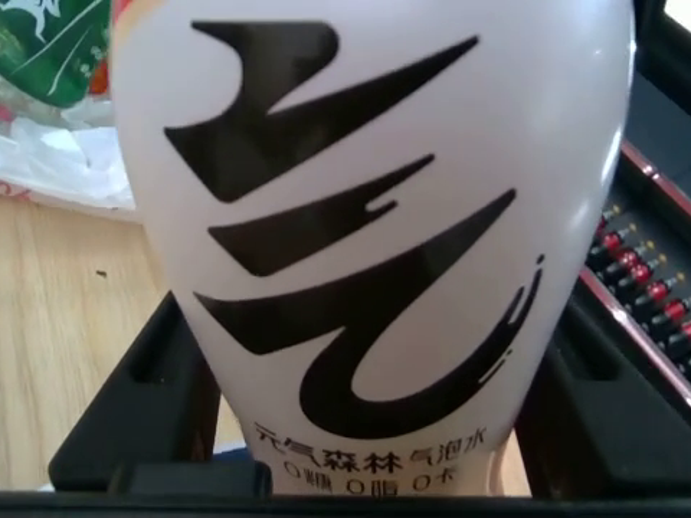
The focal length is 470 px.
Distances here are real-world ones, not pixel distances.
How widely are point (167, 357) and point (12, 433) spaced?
0.122 metres

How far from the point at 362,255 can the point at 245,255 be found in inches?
0.58

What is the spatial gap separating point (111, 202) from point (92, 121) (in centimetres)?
9.3

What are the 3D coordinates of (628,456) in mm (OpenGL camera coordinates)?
(40, -28, -68)

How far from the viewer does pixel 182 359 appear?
8.3 cm

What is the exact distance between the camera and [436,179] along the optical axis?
0.179 ft

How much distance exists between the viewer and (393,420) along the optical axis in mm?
73

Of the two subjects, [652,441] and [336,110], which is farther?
[652,441]

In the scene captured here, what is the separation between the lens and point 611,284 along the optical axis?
70.83 inches

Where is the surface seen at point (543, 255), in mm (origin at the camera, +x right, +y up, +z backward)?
(26, 0, -63)

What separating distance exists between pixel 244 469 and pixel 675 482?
2.27 inches

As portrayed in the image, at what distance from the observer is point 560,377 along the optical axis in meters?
0.081

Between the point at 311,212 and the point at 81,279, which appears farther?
the point at 81,279

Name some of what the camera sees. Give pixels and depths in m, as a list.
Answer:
- white bottle (360,246): 0.058 m

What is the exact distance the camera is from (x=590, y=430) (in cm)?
7.2

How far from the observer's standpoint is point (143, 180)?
6.1 cm

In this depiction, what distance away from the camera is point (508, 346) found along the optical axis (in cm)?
7.0

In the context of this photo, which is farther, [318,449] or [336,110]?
[318,449]
